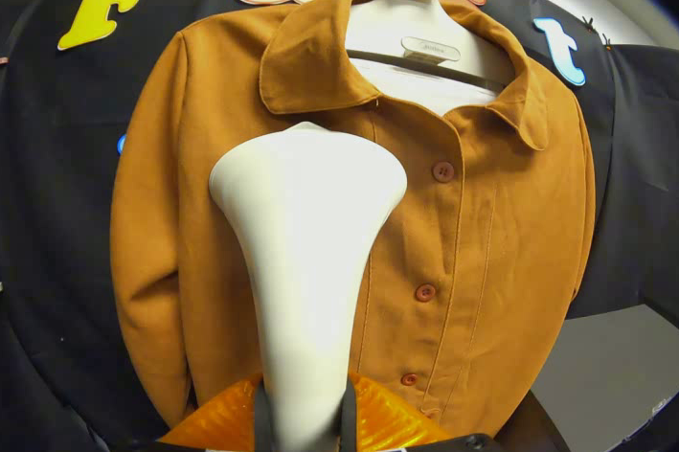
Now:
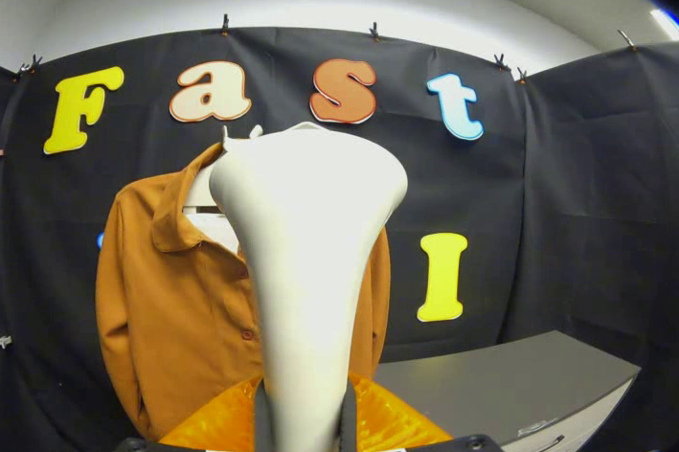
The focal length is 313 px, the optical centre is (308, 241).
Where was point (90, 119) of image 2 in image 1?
[123, 6]
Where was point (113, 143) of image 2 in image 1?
[153, 28]
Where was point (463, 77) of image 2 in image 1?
[563, 25]
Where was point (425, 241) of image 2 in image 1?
hidden
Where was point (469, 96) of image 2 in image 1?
[571, 44]
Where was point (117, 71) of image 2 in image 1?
out of view
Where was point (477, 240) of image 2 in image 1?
hidden
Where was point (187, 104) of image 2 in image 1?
out of view
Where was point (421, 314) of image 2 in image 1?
hidden
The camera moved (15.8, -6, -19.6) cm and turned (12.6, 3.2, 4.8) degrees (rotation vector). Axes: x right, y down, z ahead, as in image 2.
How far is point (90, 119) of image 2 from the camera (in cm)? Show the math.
In image 1: (123, 6)
Lens distortion: too large to triangulate
Depth by eye ≈ 69.7 cm
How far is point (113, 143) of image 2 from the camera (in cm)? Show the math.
In image 1: (153, 28)
Lens distortion: too large to triangulate
Depth by eye ≈ 71.9 cm
